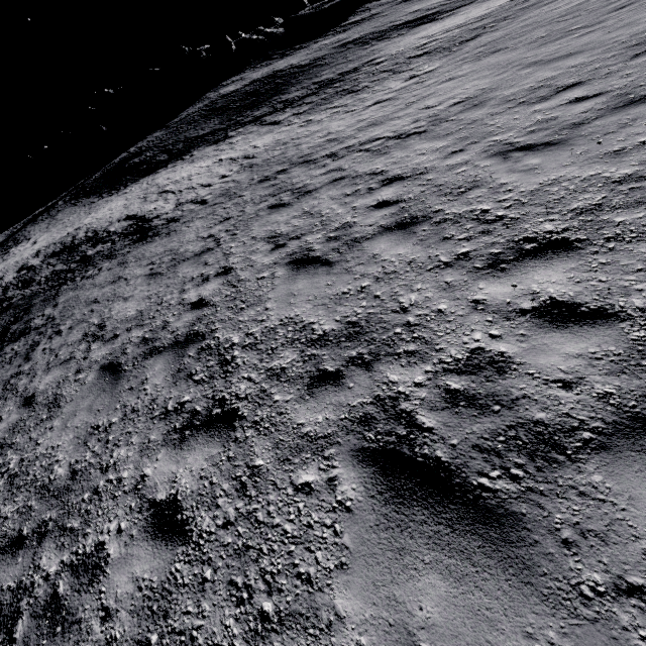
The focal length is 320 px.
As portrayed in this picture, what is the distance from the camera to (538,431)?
229cm

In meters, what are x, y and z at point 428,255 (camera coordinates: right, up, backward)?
(1.42, 0.90, -4.35)

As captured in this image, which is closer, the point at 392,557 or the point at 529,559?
the point at 529,559

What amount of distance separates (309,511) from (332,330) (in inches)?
80.8

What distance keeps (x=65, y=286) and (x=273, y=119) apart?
19.0 metres

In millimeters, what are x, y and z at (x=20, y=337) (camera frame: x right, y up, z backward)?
(-10171, -492, -10867)

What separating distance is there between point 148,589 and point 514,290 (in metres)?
4.27

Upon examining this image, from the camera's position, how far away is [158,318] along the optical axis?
6742mm

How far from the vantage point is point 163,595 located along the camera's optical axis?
2584mm

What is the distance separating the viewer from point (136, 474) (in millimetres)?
3693

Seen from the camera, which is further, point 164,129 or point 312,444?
point 164,129

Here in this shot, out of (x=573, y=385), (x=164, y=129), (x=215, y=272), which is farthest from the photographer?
(x=164, y=129)

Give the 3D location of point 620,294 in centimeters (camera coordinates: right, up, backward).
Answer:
(255, 25, -277)

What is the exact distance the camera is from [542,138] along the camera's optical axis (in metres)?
5.50

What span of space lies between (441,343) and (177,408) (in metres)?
3.41

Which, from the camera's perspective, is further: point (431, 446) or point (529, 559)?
point (431, 446)

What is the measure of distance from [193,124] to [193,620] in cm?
4359

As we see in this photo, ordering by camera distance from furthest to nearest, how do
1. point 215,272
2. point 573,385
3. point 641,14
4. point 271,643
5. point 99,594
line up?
point 641,14 → point 215,272 → point 99,594 → point 573,385 → point 271,643

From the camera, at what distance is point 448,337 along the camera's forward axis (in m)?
3.21

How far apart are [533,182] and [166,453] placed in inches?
238

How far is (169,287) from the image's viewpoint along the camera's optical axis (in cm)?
790

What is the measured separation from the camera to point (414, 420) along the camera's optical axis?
8.98 ft

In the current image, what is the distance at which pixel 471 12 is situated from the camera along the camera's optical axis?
25.8 meters
